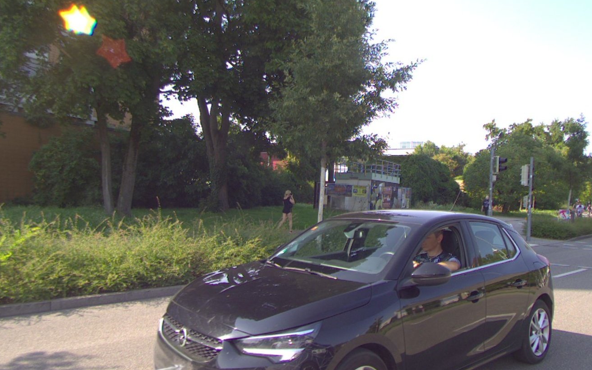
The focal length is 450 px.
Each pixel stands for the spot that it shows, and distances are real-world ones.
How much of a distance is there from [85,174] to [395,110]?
1772cm

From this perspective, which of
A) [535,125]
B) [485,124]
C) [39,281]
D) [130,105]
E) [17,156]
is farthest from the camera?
[485,124]

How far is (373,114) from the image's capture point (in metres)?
11.2

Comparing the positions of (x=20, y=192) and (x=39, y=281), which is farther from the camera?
(x=20, y=192)

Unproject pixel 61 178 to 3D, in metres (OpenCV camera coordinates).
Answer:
(-11.82, -0.31, 22.76)

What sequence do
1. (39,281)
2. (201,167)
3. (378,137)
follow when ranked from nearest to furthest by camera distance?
(39,281)
(378,137)
(201,167)

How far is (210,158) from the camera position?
22.5m

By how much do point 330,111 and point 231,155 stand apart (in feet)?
65.3

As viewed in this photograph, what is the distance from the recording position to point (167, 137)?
2519 cm

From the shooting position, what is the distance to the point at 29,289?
6260 mm

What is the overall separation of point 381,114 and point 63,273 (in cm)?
867

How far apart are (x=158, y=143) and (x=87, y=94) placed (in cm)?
1263

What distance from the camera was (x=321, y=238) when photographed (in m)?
4.36

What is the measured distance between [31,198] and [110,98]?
43.0 ft

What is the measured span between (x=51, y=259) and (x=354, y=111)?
6403 mm

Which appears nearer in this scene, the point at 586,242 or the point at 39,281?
the point at 39,281

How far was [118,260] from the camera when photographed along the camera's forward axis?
7.12 meters

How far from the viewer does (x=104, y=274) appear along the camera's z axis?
22.4 ft

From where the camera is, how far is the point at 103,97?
13.0 m

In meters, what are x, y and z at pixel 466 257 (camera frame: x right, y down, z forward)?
(1.48, 0.61, 3.86)

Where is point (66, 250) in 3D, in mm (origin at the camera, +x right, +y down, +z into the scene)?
(-3470, 954, 6760)

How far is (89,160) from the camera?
23253mm

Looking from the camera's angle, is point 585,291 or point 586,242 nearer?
point 585,291
